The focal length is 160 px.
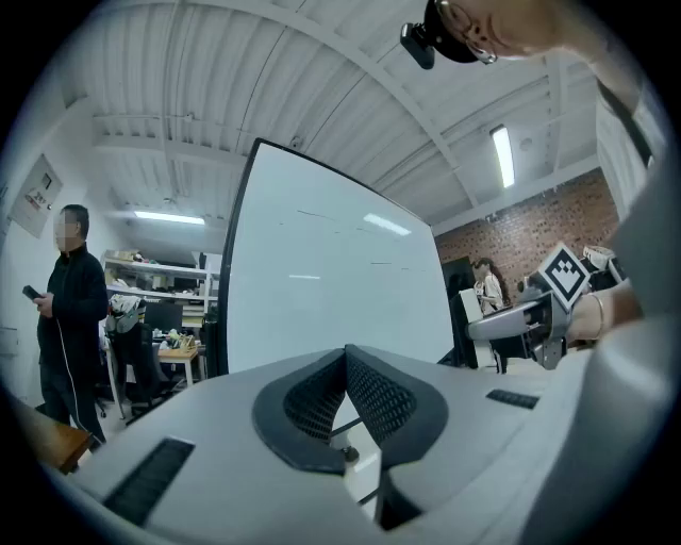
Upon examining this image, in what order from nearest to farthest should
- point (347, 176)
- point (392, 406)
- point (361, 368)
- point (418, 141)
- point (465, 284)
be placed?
point (392, 406) < point (361, 368) < point (347, 176) < point (418, 141) < point (465, 284)

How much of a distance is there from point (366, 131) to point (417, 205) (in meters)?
1.530

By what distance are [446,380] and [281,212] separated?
17.51 inches

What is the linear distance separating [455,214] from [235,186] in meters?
3.544

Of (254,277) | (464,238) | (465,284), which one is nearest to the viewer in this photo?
(254,277)

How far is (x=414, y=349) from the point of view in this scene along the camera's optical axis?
58.1 cm

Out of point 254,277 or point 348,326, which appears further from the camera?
point 348,326

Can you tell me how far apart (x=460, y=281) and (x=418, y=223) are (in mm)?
1458

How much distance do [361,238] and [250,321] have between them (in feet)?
1.383

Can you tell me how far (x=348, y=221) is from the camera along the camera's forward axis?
534mm

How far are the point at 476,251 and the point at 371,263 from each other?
2743 mm

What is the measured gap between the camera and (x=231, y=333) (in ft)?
0.865

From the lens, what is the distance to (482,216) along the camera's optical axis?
2108 mm

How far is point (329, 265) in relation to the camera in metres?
0.441

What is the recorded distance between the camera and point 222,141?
112.8 cm

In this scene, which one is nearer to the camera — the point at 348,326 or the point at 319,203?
the point at 348,326

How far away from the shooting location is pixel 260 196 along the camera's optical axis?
36.7 cm

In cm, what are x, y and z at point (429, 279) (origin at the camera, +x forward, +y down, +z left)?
(80.0, 4.0, -47.1)

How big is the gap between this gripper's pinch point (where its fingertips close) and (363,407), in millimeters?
42

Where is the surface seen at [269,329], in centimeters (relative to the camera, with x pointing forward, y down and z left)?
(31.0, 12.1, 15.1)

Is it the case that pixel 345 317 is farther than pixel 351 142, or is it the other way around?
pixel 351 142

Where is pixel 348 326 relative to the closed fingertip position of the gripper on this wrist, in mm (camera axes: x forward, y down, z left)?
(318, 96, -11)

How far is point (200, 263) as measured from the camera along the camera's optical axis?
276.7 centimetres

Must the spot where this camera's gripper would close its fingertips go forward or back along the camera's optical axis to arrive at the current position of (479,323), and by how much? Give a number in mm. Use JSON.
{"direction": "forward", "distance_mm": 49}

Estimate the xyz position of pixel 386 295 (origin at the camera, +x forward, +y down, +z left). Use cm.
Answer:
(55.3, 8.3, -16.0)

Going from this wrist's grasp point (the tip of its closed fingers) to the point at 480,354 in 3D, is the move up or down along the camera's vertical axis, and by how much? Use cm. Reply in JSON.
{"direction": "down", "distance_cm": 5.8}

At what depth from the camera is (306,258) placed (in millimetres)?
406
